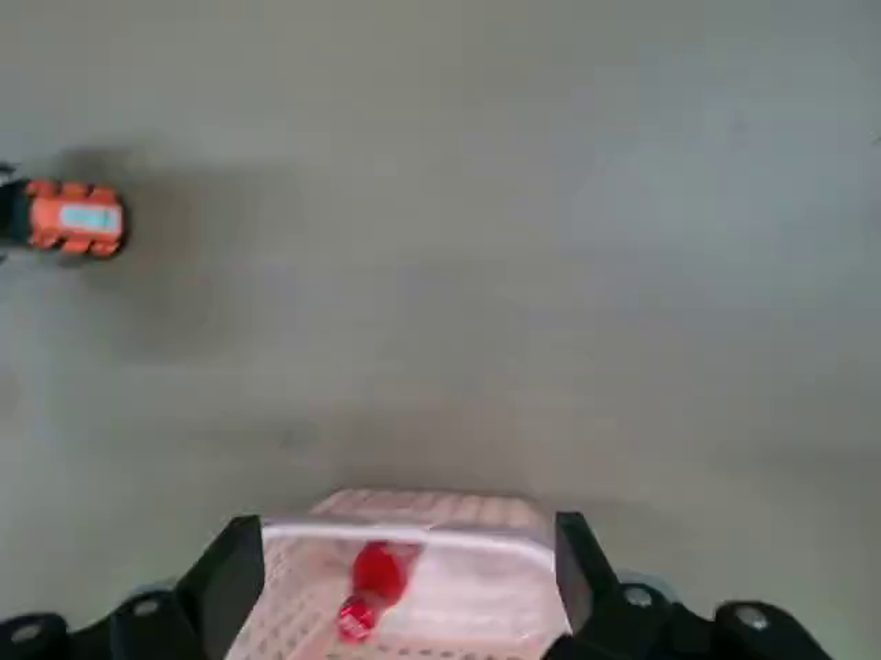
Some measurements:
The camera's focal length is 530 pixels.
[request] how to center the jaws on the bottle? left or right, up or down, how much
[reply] left 4.6 cm and down 19.0 cm
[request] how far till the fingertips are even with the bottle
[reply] 30.3 cm
